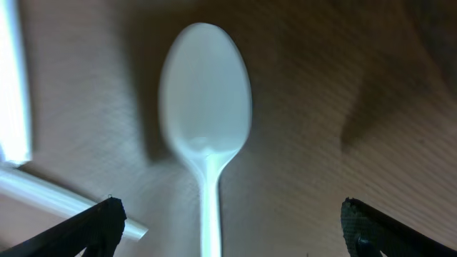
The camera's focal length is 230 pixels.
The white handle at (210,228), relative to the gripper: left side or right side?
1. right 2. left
2
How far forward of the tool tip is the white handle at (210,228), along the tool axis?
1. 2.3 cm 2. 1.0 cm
1
